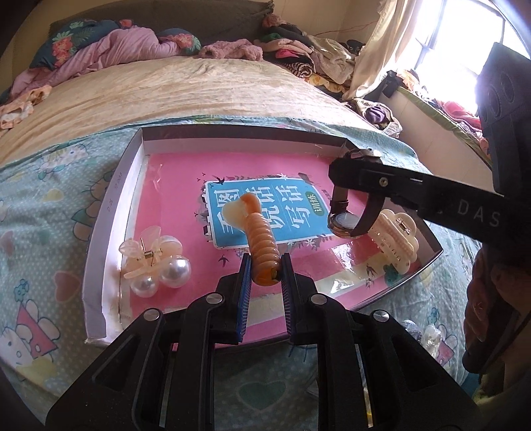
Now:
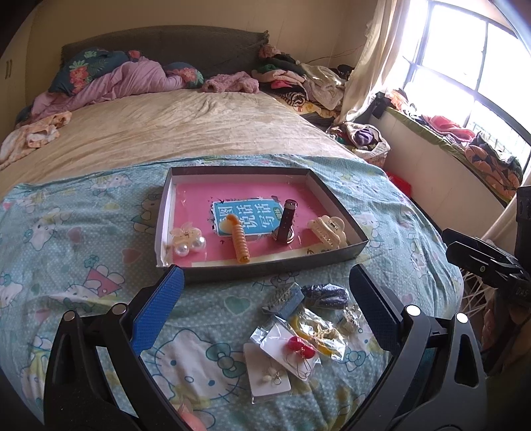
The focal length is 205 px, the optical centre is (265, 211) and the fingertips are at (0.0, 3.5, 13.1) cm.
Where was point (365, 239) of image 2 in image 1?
[439, 248]
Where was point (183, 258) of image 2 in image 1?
[147, 300]
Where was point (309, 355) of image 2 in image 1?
out of view
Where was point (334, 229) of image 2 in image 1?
[406, 233]
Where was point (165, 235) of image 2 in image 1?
[114, 252]
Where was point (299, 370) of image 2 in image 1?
out of view
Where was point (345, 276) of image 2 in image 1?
[411, 302]
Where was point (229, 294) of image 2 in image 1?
[246, 381]
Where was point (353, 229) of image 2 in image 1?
[421, 232]
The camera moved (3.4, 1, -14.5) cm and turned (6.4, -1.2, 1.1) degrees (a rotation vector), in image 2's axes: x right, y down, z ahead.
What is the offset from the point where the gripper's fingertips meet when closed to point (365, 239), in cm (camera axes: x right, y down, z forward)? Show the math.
Same point in image 1: (439, 248)
Lens distortion: too large to triangulate
Depth ≈ 29.9 cm
Right of the camera ≈ 16.1 cm
Down from the camera ≈ 4.4 cm
From the fingertips = (right, down, depth) − fingertips = (16.1, 4.4, 29.9) − (0.0, 3.5, 13.1) = (16.1, 0.9, 16.8) cm
Between the fingers? no
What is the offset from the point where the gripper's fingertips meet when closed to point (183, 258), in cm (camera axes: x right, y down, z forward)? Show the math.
Same point in image 1: (147, 300)
Lens distortion: too large to triangulate
Depth ≈ 25.0 cm
Right of the camera ≈ -10.9 cm
Down from the camera ≈ 6.1 cm
From the fingertips = (right, down, depth) − fingertips = (-10.9, 6.1, 25.0) − (0.0, 3.5, 13.1) = (-10.9, 2.6, 11.9) cm
Between the fingers? no
